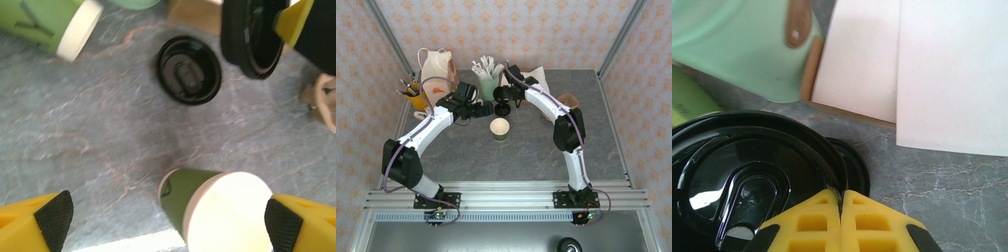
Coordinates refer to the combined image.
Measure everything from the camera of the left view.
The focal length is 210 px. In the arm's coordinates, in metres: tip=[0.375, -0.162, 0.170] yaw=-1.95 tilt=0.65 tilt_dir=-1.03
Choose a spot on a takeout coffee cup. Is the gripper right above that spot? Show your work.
Takeout coffee cup: pixel (181, 197)
Spot straight below the gripper: (113, 163)
Offset right in the image ≈ 0.048 m
Offset up in the image ≈ -0.025 m
Image right, in the arm's axes = (cos(yaw), sin(yaw)) = (cos(-1.95), sin(-1.95)) = (-0.370, -0.929)
Image up, in the arm's axes = (-sin(yaw), cos(yaw)) = (0.929, -0.370)
Move = offset right × image right + offset up × image up = 0.048 × (-0.370, -0.929) + (-0.025) × (0.929, -0.370) = (-0.041, -0.035) m
Goal = tip + move = (0.375, -0.162) + (-0.041, -0.035) = (0.334, -0.197) m
Length of the move = √((-0.041)² + (-0.035)²) = 0.054 m
Lined up (within 0.02 m)? 0.054 ≥ 0.02, so no
